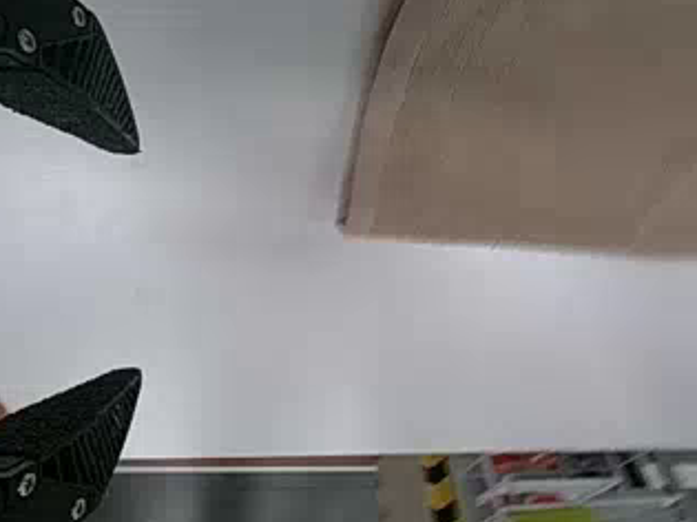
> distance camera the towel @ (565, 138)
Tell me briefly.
The range from the camera to the towel @ (565, 138) is 268 mm.
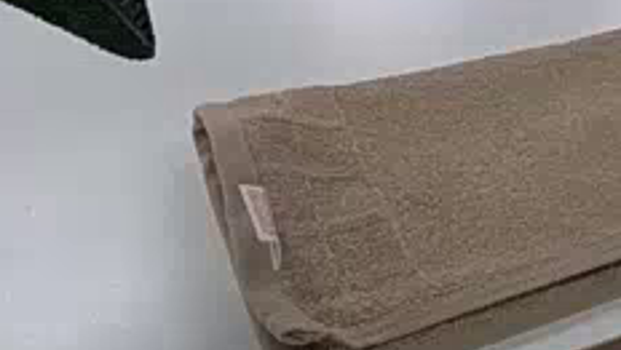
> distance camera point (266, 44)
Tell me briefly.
The range from the camera to point (266, 44) is 398 mm.
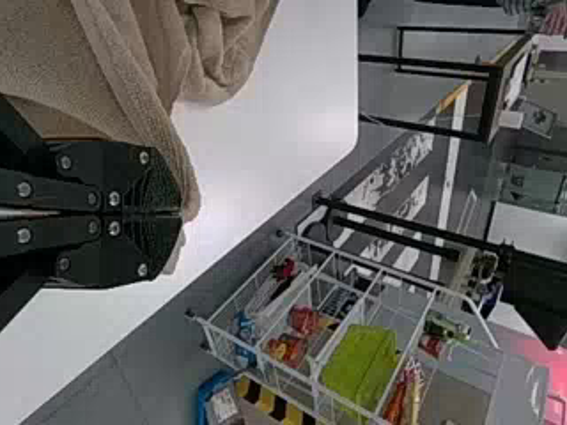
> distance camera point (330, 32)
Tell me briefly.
The range from the camera to point (330, 32) is 705 mm.
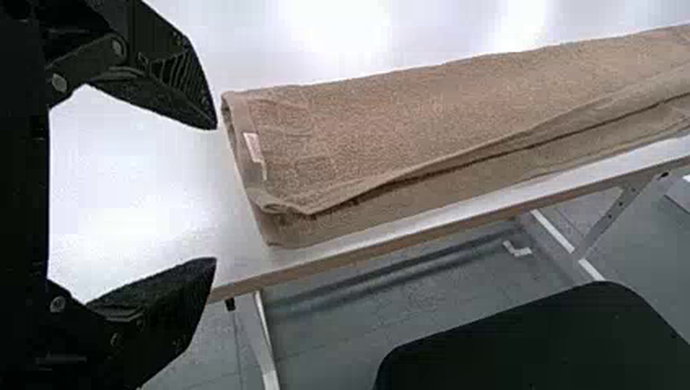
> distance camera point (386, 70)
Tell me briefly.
The range from the camera to point (386, 70) is 395 mm.
